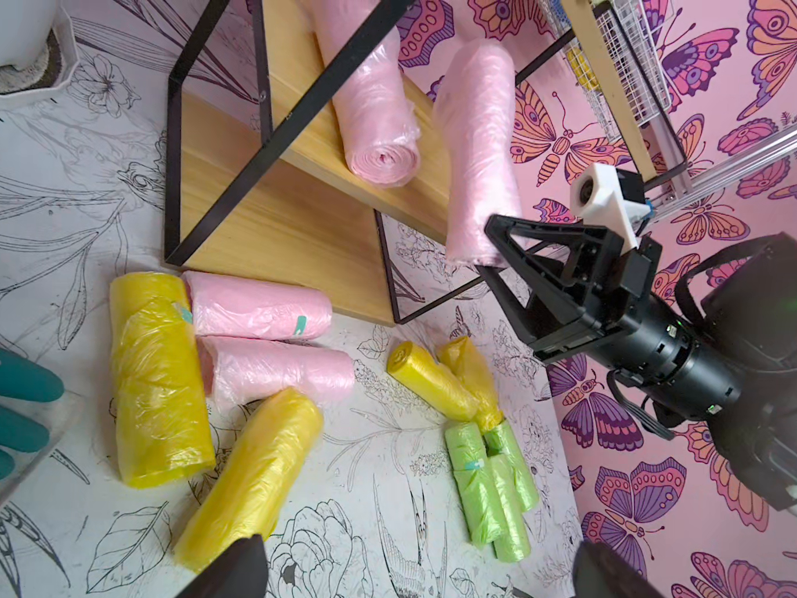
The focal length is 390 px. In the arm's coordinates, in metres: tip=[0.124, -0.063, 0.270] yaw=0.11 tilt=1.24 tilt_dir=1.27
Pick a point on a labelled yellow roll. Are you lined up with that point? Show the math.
Labelled yellow roll: pixel (428, 378)
Where the gripper would land if lowered vertically: (96, 596)
Error right in the image ≈ 0.262 m
Error up in the image ≈ 0.233 m
Image right, in the arm's axes = (cos(yaw), sin(yaw)) = (cos(0.11), sin(0.11)) = (0.994, 0.110)
Image up, in the arm's axes = (-sin(yaw), cos(yaw)) = (-0.110, 0.994)
Move = error right * image right + error up * image up = 0.262 * (0.994, 0.110) + 0.233 * (-0.110, 0.994) = (0.235, 0.260) m
Target = tip + move = (0.124, -0.063) + (0.235, 0.260) = (0.359, 0.197) m
Distance to move = sqrt(0.235^2 + 0.260^2) = 0.350 m
Lined up (within 0.02 m)? 0.350 >= 0.02, so no
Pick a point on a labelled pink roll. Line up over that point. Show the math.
Labelled pink roll: pixel (242, 308)
Where the gripper would land if lowered vertically: (96, 596)
Error right in the image ≈ 0.018 m
Error up in the image ≈ 0.197 m
Image right, in the arm's axes = (cos(yaw), sin(yaw)) = (cos(0.11), sin(0.11)) = (0.994, 0.110)
Image up, in the arm's axes = (-sin(yaw), cos(yaw)) = (-0.110, 0.994)
Move = error right * image right + error up * image up = 0.018 * (0.994, 0.110) + 0.197 * (-0.110, 0.994) = (-0.004, 0.198) m
Target = tip + move = (0.124, -0.063) + (-0.004, 0.198) = (0.120, 0.135) m
Distance to move = sqrt((-0.004)^2 + 0.198^2) = 0.198 m
Lined up before the move (within 0.02 m)? 0.198 >= 0.02, so no
